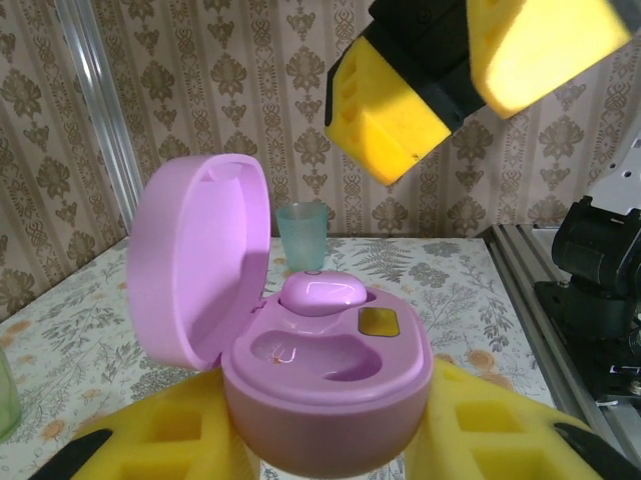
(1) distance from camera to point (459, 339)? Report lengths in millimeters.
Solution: 452 mm.
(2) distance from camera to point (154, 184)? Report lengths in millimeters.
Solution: 60 mm.
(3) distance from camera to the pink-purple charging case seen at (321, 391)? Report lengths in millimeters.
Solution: 58 mm.
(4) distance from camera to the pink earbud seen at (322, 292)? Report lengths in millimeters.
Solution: 91 mm.
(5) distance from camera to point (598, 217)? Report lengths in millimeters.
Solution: 374 mm.
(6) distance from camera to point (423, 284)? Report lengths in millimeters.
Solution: 564 mm.
